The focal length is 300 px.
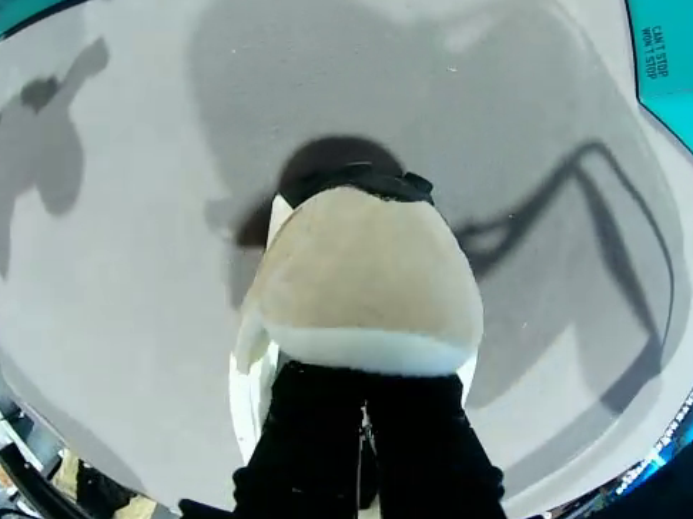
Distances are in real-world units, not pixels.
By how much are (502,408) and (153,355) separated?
0.906 ft

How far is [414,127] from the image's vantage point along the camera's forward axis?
14.6 centimetres

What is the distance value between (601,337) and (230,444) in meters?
0.333

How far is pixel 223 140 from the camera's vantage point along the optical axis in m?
0.146

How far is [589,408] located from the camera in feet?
0.724

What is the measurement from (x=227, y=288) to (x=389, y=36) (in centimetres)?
17.2

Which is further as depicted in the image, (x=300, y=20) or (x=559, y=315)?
(x=559, y=315)

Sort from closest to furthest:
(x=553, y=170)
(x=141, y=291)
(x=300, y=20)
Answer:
(x=300, y=20) < (x=553, y=170) < (x=141, y=291)

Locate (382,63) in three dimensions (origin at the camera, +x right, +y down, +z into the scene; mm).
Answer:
(18, -103, 135)

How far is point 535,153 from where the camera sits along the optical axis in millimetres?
149

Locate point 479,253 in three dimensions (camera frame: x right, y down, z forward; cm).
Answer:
(7.8, -0.2, 16.6)

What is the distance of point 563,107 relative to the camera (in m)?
0.139

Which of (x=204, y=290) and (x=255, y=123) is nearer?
(x=255, y=123)

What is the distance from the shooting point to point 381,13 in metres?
0.126

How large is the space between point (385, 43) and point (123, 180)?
0.590ft

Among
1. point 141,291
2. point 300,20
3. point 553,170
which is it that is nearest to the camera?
point 300,20

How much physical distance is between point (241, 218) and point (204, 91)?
0.077 metres

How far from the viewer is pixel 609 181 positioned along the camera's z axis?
6.01 inches

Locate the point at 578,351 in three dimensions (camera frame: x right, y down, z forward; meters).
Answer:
(0.193, 0.086, 0.194)

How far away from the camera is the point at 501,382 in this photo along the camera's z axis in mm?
197

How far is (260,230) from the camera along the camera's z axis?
161 mm

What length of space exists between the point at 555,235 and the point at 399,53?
0.149m

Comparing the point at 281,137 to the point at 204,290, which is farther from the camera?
the point at 204,290
